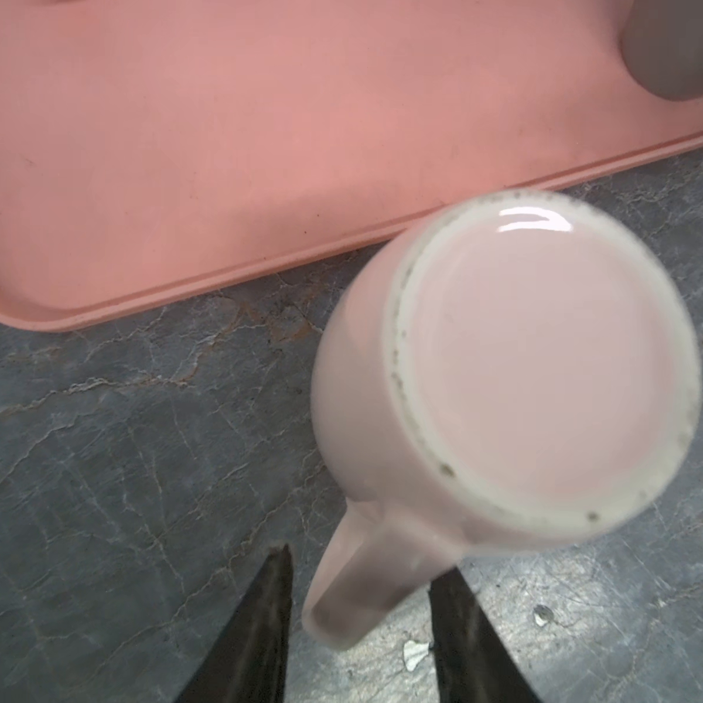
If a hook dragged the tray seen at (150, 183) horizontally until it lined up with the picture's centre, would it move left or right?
right

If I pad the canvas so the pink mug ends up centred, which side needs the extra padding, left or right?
right

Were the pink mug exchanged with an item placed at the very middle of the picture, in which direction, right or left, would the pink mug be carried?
left

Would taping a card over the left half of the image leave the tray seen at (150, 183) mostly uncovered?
no

